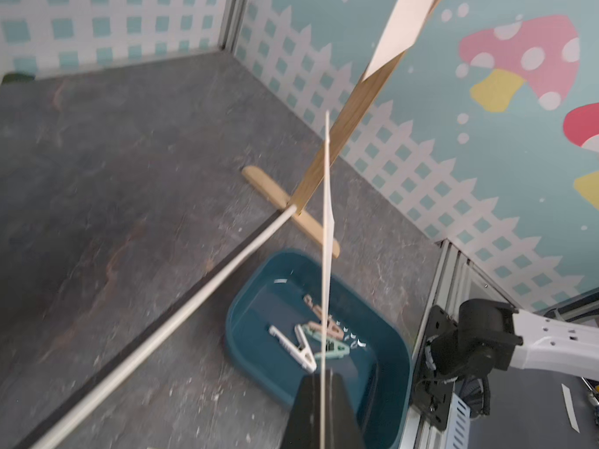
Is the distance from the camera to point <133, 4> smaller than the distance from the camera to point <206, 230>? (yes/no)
No

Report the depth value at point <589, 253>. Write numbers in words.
Fifty-seven centimetres

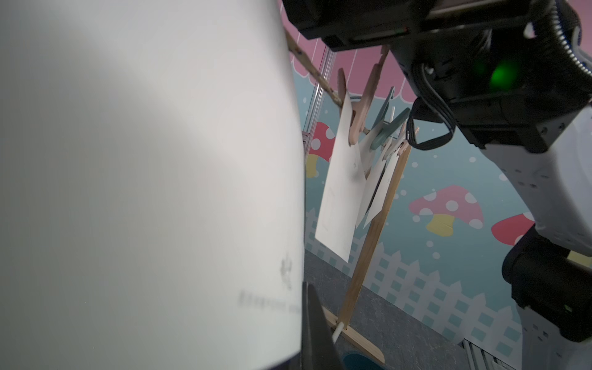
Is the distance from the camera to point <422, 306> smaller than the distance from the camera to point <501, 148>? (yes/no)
No

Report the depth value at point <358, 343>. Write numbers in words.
Fifty centimetres

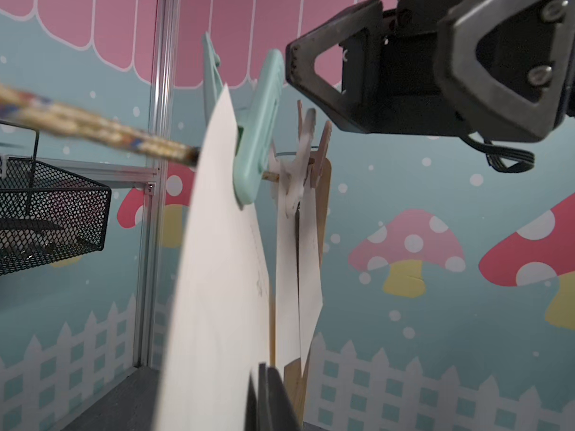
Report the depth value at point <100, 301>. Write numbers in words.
Sixty-two centimetres

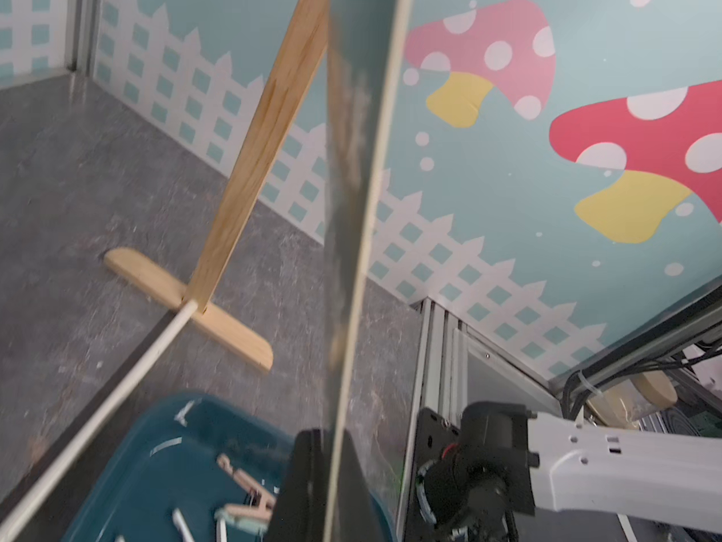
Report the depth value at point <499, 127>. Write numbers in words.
Fifty-four centimetres

